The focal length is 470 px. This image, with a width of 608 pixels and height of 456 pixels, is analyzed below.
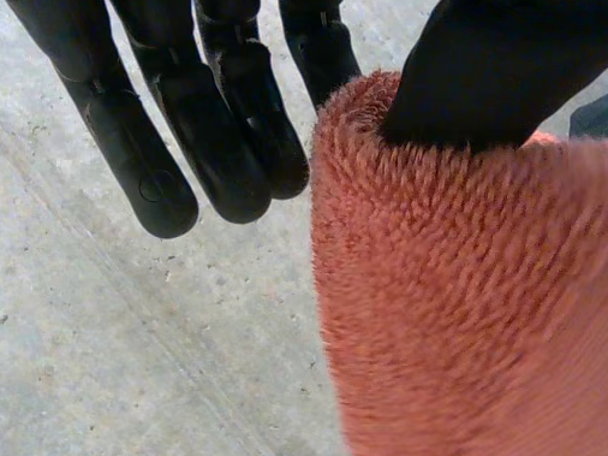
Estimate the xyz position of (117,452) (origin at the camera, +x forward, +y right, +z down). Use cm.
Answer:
(57.3, -22.9, 27.6)

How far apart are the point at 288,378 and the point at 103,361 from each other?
25.8 cm

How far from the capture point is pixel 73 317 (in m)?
0.601

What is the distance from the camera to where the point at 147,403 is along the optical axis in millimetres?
605

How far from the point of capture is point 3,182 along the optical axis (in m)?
0.615

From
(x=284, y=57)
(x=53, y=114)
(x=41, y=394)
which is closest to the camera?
(x=41, y=394)

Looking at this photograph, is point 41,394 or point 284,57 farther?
point 284,57

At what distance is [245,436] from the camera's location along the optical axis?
2.111ft

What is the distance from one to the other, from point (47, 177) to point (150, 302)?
225mm

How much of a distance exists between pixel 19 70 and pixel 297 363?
0.594 metres

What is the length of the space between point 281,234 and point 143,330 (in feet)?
0.850

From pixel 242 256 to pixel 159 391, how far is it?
224 mm

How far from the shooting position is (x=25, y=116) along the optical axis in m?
0.655

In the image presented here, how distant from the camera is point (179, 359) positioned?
0.639 m

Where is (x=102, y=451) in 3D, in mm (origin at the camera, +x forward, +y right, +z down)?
(567, -244, 272)

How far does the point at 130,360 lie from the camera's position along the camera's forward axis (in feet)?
2.010

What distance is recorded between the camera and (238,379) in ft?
2.177

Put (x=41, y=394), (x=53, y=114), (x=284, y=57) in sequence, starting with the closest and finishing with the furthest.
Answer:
(x=41, y=394) → (x=53, y=114) → (x=284, y=57)

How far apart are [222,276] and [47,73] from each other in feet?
1.308

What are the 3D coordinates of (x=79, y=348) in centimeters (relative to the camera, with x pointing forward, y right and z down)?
(59.2, -28.5, 15.3)

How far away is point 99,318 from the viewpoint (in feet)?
2.010

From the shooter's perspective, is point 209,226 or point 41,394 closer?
point 41,394
